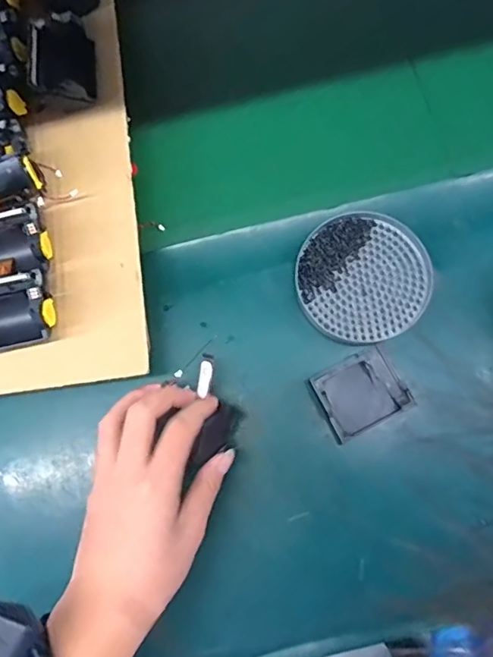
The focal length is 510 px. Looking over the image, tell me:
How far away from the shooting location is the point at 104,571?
1.110 ft

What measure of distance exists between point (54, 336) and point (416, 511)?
326mm

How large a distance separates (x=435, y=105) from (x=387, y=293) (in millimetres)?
301

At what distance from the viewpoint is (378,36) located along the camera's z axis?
23.61 inches

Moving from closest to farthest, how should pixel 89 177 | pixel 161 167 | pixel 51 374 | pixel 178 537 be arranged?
pixel 178 537 < pixel 51 374 < pixel 89 177 < pixel 161 167

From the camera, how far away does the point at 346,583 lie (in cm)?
41.4

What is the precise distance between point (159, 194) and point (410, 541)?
379 millimetres

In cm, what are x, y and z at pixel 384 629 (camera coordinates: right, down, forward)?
(11.0, 24.1, 40.8)

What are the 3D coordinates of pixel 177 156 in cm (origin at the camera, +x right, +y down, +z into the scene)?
(-6.7, -16.8, 49.8)

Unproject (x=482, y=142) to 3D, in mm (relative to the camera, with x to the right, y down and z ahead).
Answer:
(283, -223, 612)

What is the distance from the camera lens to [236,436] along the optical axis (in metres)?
0.431

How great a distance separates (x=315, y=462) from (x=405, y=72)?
0.385 metres

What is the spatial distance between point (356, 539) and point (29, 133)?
44.4 centimetres

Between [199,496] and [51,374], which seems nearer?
[199,496]

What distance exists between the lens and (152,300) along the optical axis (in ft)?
1.491

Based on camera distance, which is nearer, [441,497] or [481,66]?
[441,497]

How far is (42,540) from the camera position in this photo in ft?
1.444

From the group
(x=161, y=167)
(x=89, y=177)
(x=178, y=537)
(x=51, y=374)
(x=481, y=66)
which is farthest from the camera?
(x=481, y=66)

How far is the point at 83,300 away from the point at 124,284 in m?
0.035

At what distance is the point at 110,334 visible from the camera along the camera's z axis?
15.92 inches

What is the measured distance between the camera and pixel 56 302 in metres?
0.410

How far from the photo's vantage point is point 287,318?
1.476ft

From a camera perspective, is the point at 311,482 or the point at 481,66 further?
the point at 481,66
